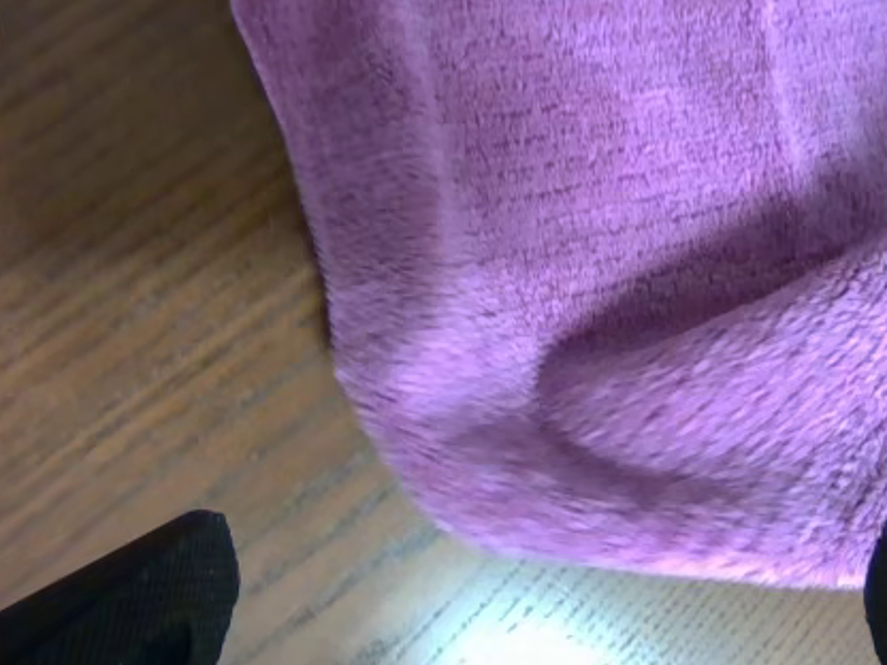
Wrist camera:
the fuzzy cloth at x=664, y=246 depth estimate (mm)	204
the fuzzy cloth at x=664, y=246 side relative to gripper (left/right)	right
